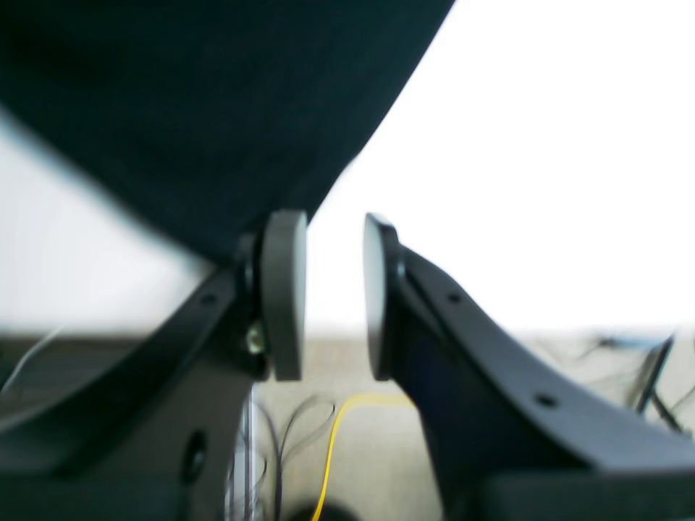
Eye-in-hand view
In the real scene, the shirt at pixel (192, 108) and the spot at pixel (470, 143) are separated by 15.2 cm, point to point.
In the real scene, the spot at pixel (512, 206) and the spot at pixel (192, 124) are separated by 18.1 cm, point to point.
In the real scene, the spot at pixel (184, 124) and the spot at pixel (394, 487) are separated by 83.5 cm, point to point.
In the real scene, the spot at pixel (641, 205) and the spot at pixel (313, 34) are separated by 20.8 cm, point to point.
From the lens, the shirt at pixel (192, 108) is about 20.5 cm away.
Along the camera's viewing axis, the spot at pixel (313, 34) is 21.0 cm out.
